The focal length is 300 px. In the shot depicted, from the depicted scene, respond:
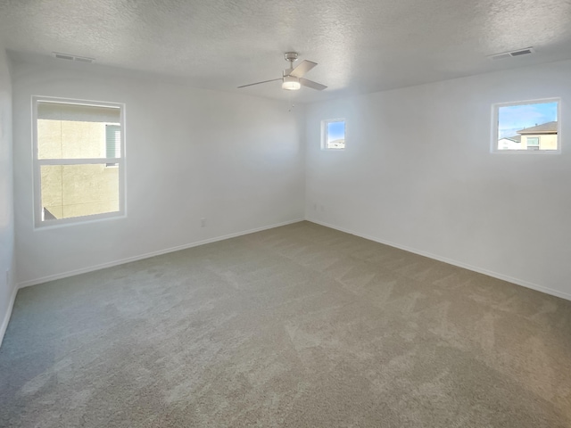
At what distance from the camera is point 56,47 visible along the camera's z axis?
2805 millimetres

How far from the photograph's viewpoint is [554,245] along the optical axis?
329cm

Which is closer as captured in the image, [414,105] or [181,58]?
[181,58]

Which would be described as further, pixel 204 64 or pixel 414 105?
pixel 414 105

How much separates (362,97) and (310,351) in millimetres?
4279

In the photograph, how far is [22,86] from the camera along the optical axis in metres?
3.23

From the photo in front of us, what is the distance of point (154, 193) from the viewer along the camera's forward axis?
437 cm

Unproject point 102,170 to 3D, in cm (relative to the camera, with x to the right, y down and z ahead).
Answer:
(-242, -57, 397)

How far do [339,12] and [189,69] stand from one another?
2.12 m

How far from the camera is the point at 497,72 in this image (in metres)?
3.54

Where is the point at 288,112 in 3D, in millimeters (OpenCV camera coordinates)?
(61, -1994, 5930)

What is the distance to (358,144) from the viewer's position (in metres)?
5.31

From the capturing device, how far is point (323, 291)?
3334 mm

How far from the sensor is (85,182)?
3.87 meters

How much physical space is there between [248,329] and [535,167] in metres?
3.53

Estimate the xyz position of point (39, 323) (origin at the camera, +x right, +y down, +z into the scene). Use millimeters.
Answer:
(-2191, 974, 2684)

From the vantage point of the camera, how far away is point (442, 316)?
284cm

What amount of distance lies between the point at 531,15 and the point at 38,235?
5074mm

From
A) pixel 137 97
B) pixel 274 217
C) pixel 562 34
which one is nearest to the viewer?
pixel 562 34

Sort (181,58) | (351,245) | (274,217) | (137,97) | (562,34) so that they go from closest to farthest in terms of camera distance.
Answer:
(562,34)
(181,58)
(137,97)
(351,245)
(274,217)

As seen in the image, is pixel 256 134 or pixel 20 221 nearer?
pixel 20 221

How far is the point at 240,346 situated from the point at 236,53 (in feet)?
8.89

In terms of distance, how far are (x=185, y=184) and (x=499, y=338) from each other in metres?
4.26
